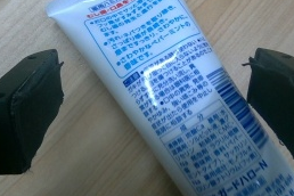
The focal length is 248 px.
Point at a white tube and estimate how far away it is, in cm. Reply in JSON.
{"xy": [170, 87], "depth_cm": 9.2}
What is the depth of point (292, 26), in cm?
13.2
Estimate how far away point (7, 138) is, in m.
0.065
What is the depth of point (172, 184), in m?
0.114
